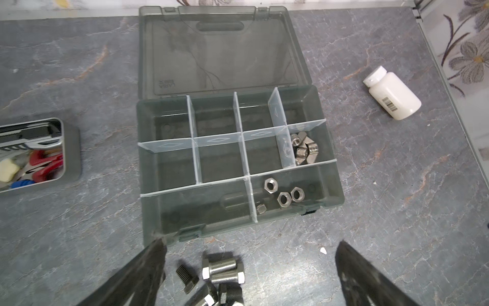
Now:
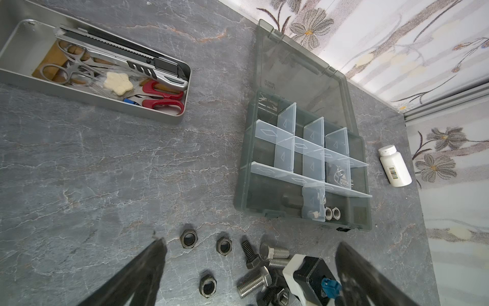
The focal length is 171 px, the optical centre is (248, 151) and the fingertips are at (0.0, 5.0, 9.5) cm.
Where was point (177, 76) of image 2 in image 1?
[51, 136]
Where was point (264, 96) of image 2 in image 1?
[152, 105]
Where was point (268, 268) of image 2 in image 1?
[211, 285]
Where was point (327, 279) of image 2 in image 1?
out of view
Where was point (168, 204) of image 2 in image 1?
[91, 258]
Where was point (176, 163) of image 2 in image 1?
[88, 217]
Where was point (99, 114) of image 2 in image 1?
[4, 204]
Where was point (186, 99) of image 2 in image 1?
[64, 155]
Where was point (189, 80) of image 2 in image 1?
[62, 133]
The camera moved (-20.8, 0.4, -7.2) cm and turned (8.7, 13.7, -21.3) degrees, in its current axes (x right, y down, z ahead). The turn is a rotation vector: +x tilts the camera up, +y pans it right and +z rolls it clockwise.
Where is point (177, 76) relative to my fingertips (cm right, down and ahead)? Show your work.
In image 1: (51, 136)
Lens distortion: small
Corrected for the turn = (51, 136) rotated by (-8.7, -13.7, 21.3) degrees = (-44, 56)
Parallax in x = -44 - 177 = -221 px
Pixels from centre = -44 - 248 = -292 px
Depth = (focal length * move right - pixels from centre * move ahead) / parallax = (171 * (-20.8) - (-292) * (-7.2)) / (-221) = (-3556.8 - 2102.4) / (-221) = -5659.2 / (-221) = 25.6 cm
Right of the camera ~ -10.6 cm
Down from the camera ~ -10.5 cm
From the fingertips = (right, down, depth) - fingertips = (-10.6, -10.5, 25.6) - (0.0, 5.0, 9.5) = (-10.6, -15.5, 16.1) cm
Is that point where the fingertips would close? no
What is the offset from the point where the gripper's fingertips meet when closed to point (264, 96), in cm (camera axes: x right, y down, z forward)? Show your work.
In image 1: (152, 105)
Lens distortion: small
Corrected for the turn = (152, 105) rotated by (-8.7, -13.7, 21.3) degrees = (120, 83)
Parallax in x = 120 - 264 = -144 px
Pixels from centre = 120 - 248 = -128 px
Depth = (focal length * move right - pixels from centre * move ahead) / parallax = (171 * (-20.8) - (-128) * (-7.2)) / (-144) = (-3556.8 - 921.6) / (-144) = -4478.4 / (-144) = 31.1 cm
Right of the camera ~ 2.9 cm
Down from the camera ~ -9.4 cm
From the fingertips = (right, down, depth) - fingertips = (2.9, -9.4, 31.1) - (0.0, 5.0, 9.5) = (2.9, -14.4, 21.6) cm
Is that point where the fingertips would close? no
